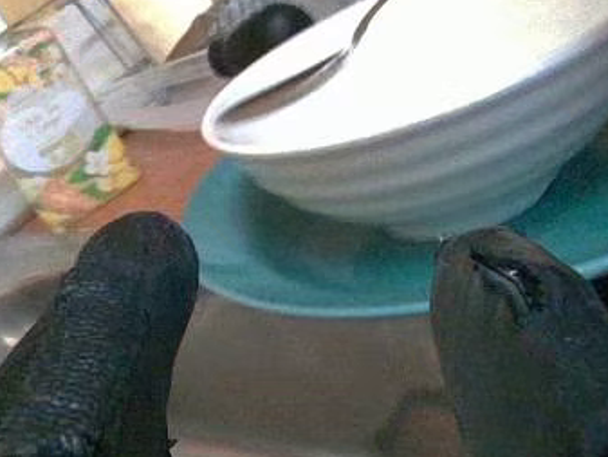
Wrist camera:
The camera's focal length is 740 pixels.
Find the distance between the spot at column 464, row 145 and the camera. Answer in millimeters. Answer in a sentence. The spot at column 464, row 145 has a depth from the camera of 201 millimeters.
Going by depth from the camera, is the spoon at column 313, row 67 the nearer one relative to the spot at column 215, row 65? yes
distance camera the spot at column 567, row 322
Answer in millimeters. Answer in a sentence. From where the picture was taken, the spot at column 567, row 322 is about 74 millimeters away.
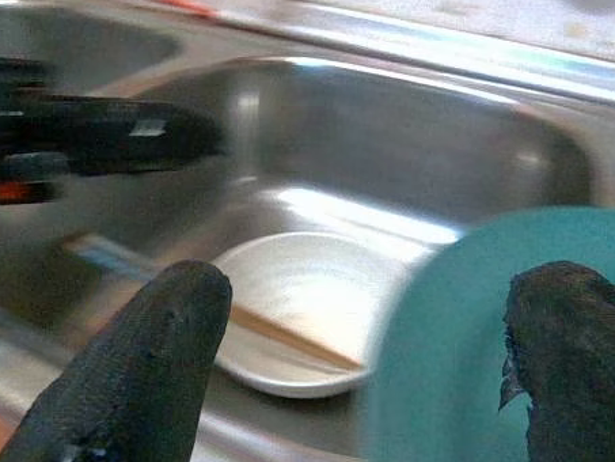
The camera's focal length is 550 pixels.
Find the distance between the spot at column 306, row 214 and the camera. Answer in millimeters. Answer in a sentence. The spot at column 306, row 214 has a depth from the camera of 552 millimeters.
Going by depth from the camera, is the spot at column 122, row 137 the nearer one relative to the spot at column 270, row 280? yes
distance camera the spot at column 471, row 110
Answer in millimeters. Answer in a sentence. From where the picture was taken, the spot at column 471, row 110 is about 459 millimeters away.
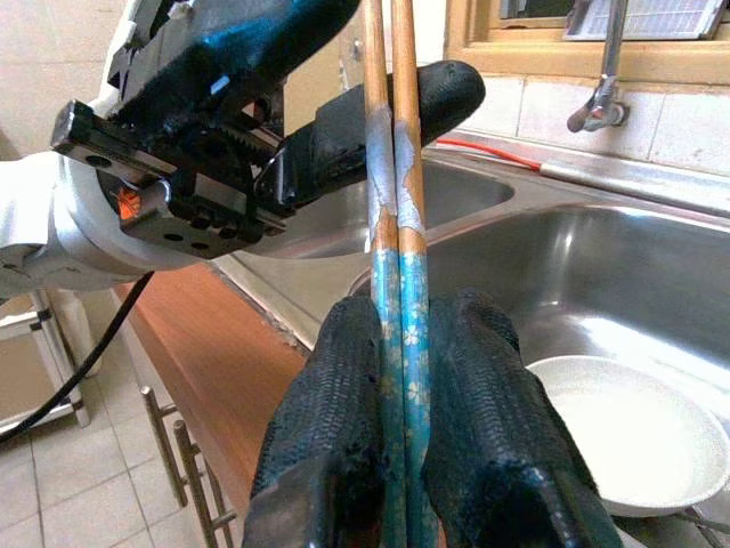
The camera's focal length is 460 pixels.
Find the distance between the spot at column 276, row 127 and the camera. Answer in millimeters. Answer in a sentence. The spot at column 276, row 127 has a depth from the camera of 168 millimeters.
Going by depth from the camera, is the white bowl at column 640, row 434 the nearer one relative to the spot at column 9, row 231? no
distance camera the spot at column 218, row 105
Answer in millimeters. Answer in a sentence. From where the picture was taken, the spot at column 218, row 105 is about 110 millimeters away.
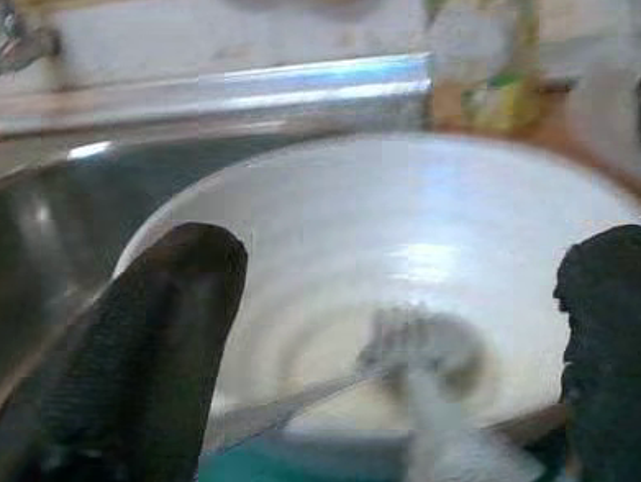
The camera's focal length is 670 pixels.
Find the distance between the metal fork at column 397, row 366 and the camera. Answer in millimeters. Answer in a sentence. The metal fork at column 397, row 366 has a depth from the camera of 232 millimeters.
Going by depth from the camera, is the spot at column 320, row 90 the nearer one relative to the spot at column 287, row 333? no
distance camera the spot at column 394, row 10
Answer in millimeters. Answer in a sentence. From where the picture was taken, the spot at column 394, row 10 is about 564 millimeters away.
